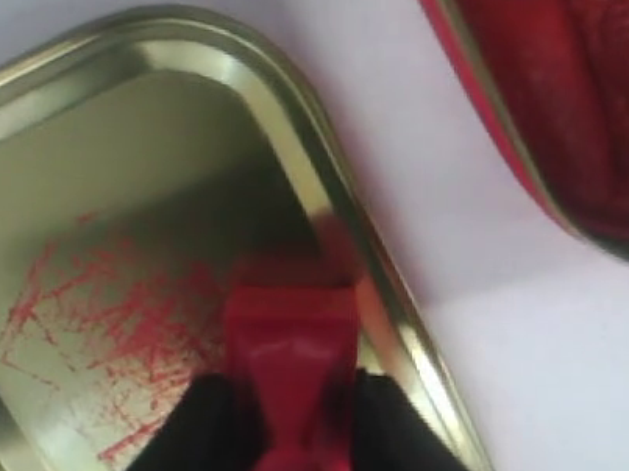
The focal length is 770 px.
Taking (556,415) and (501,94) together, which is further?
(556,415)

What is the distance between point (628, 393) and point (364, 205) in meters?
0.06

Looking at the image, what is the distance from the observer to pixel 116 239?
13.8 cm

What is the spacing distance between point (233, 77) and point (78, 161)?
0.03m

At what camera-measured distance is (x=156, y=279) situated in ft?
0.46

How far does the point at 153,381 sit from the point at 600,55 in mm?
95

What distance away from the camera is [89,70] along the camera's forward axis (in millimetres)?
127

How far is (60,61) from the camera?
12.5 cm

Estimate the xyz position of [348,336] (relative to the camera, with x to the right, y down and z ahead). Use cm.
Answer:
(0.5, 1.5, 11.7)

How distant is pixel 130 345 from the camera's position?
143 millimetres

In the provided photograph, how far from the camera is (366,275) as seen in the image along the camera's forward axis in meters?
0.14

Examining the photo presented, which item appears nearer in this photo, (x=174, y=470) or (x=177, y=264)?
(x=174, y=470)

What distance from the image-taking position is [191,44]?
126mm

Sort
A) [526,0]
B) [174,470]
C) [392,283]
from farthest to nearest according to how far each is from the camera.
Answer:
[392,283], [526,0], [174,470]

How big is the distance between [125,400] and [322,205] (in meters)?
0.05

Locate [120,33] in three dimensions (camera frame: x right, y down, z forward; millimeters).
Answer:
(-32, -33, 124)

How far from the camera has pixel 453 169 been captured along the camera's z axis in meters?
0.14

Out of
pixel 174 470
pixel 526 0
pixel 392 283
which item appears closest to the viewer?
pixel 174 470

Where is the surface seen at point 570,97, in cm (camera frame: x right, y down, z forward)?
(3.9, -2.1, 12.0)

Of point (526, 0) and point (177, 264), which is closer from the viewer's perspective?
point (526, 0)

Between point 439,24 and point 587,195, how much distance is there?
3.5 cm

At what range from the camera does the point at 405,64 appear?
13.3 centimetres
